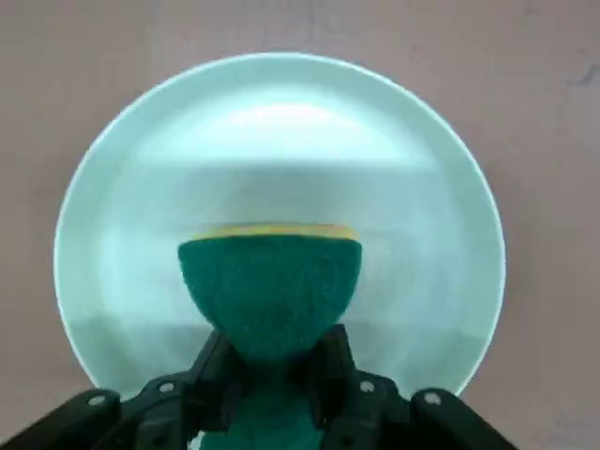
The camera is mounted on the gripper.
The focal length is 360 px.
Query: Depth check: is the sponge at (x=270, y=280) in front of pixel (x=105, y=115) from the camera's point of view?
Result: Yes.
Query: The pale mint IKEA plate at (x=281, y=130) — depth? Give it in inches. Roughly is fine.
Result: 6 in.
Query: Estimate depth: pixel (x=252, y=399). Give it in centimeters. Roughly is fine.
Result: I'd say 12 cm.
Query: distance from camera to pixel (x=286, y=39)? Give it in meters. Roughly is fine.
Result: Estimated at 0.14 m.
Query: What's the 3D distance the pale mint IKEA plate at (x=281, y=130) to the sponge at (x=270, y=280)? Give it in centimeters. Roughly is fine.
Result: Roughly 7 cm in a straight line.
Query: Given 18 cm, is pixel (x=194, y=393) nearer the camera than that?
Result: Yes.
